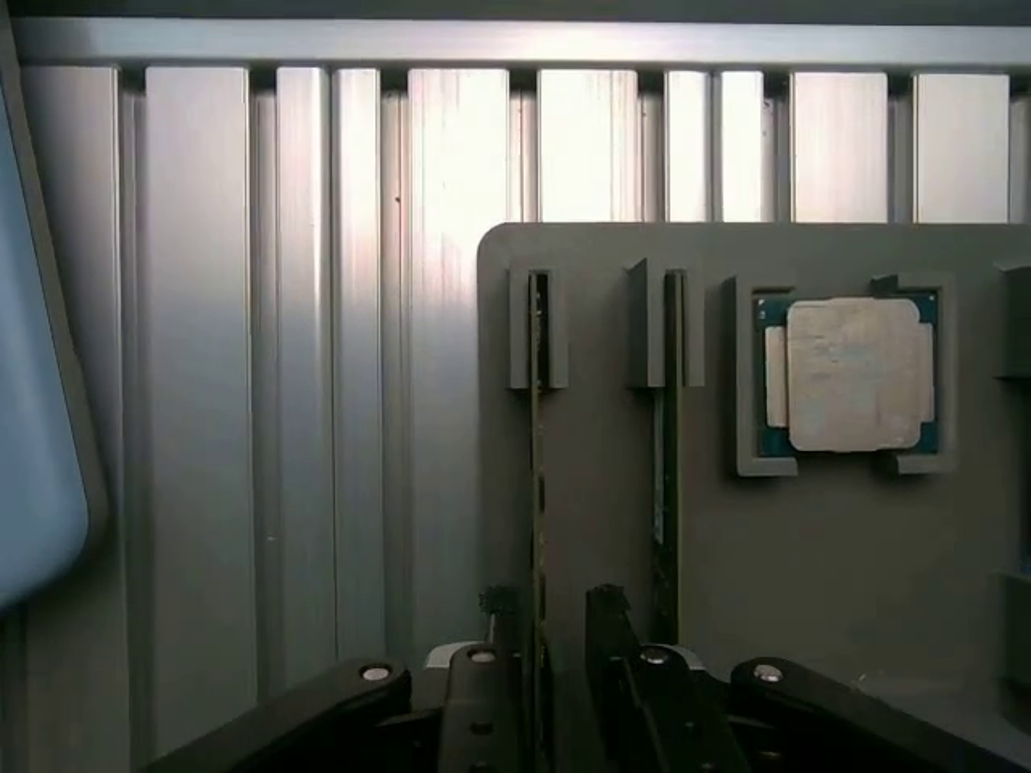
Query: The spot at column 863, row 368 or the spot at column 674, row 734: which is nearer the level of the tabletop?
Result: spot at column 863, row 368
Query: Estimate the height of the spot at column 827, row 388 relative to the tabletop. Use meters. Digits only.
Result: 0.020
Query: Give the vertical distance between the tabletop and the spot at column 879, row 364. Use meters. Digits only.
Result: 0.020
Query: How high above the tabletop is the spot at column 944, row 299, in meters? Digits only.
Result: 0.019
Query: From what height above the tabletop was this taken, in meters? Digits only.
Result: 0.195
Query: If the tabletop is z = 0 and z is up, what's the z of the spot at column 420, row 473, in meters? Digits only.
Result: 0.000
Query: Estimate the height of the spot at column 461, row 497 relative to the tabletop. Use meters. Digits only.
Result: 0.000
